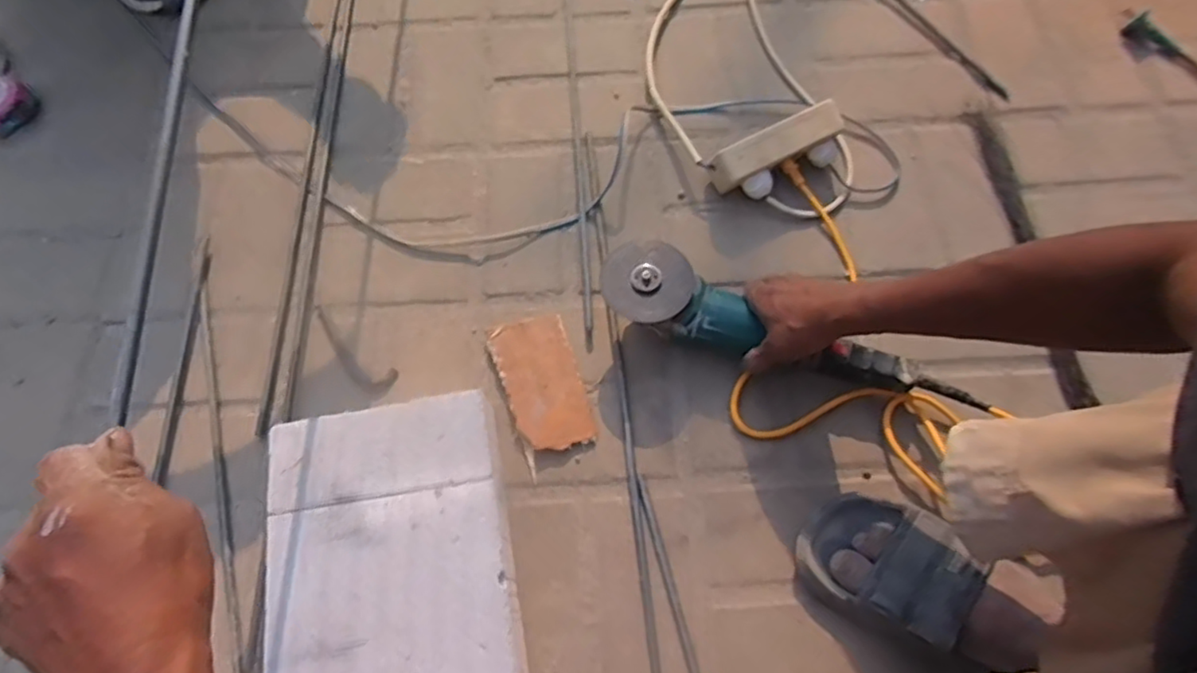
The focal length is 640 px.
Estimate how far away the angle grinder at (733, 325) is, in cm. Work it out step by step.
Edge pixels: (632, 241), (984, 411)
Physical size ~ 39.6 cm
Size in pixels = sqrt((984 - 632)**2 + (411 - 241)**2) = 391 px
Distance = focal length * physical size / size in pixels = 640 * 39.6 / 391 = 64.8 cm
